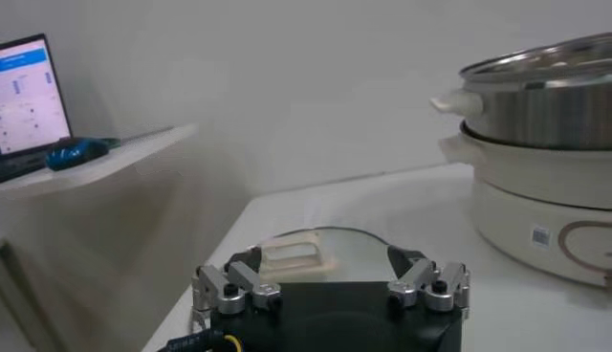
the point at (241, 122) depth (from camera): 74.2 cm
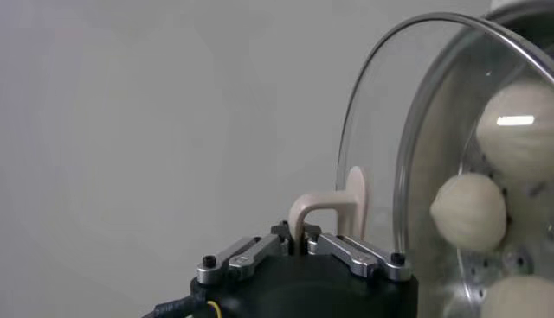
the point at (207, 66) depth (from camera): 51.5 cm
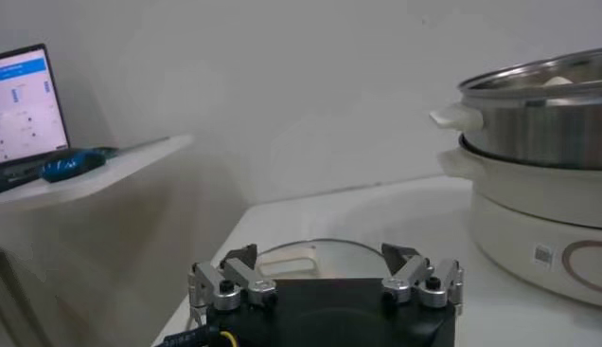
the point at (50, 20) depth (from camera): 72.7 cm
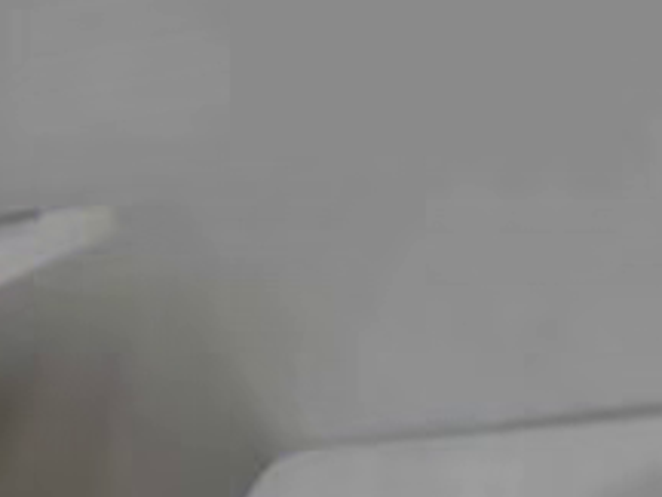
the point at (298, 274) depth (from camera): 75.3 cm
